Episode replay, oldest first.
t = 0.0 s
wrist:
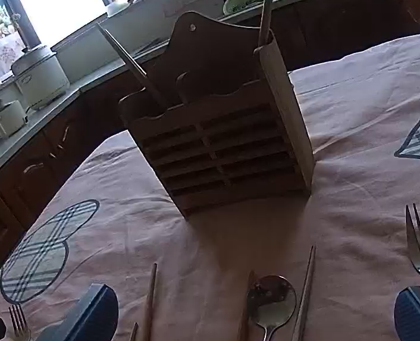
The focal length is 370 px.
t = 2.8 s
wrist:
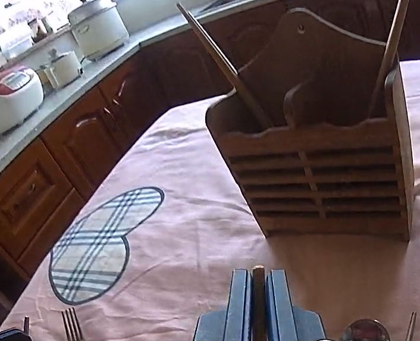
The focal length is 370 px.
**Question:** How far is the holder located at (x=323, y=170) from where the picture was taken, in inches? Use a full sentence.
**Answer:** From the viewpoint of this photo, the holder located at (x=323, y=170) is 10.5 in away.

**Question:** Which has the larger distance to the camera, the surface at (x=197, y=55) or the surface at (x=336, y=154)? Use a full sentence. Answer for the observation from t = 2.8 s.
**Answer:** Between the surface at (x=197, y=55) and the surface at (x=336, y=154), the object deeper in the scene is the surface at (x=197, y=55).

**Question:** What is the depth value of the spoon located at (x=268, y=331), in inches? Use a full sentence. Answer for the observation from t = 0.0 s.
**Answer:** The spoon located at (x=268, y=331) lies at roughly 8.6 in from the camera.

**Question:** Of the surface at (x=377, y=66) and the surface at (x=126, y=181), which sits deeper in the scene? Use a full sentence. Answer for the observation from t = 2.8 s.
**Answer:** In terms of distance to the camera, between the surface at (x=377, y=66) and the surface at (x=126, y=181) the larger belongs to the surface at (x=126, y=181).

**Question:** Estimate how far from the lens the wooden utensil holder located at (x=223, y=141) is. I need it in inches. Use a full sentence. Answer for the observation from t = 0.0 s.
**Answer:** The depth of the wooden utensil holder located at (x=223, y=141) is 12.6 in.

